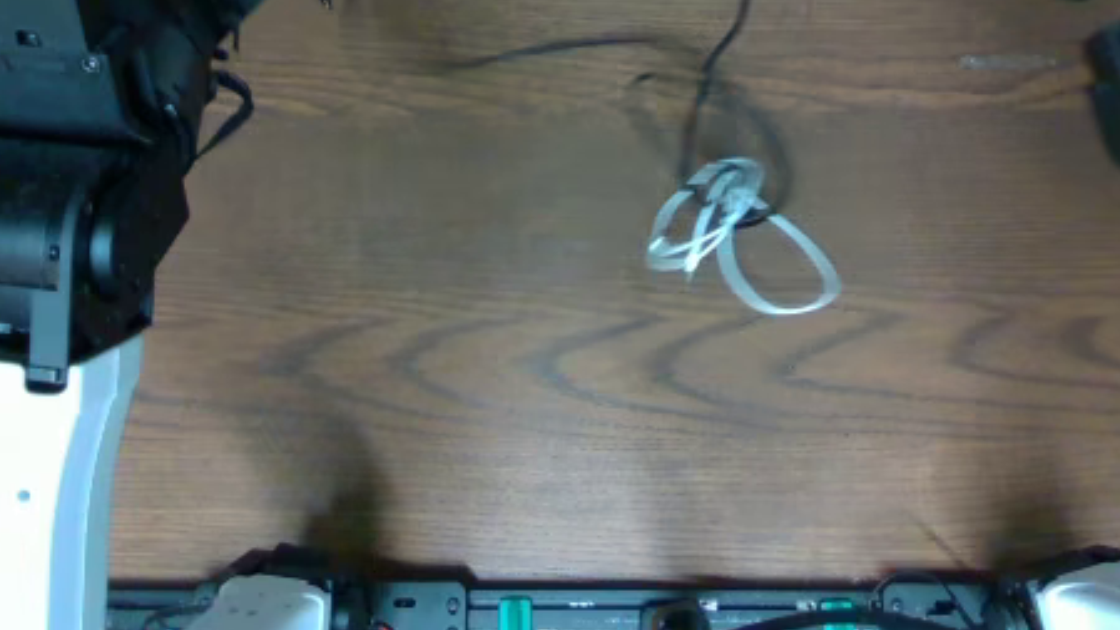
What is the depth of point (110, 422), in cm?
38.1
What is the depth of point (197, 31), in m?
0.449
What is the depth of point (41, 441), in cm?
34.7
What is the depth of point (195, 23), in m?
0.450
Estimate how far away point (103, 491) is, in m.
0.390
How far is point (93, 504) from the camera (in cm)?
38.3
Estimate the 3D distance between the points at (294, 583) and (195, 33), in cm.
38.3
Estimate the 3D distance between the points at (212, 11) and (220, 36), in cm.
2.9
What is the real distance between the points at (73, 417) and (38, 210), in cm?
6.5
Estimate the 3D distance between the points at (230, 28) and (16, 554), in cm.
23.8
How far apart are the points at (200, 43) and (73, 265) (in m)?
0.135
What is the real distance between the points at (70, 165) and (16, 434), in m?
0.083
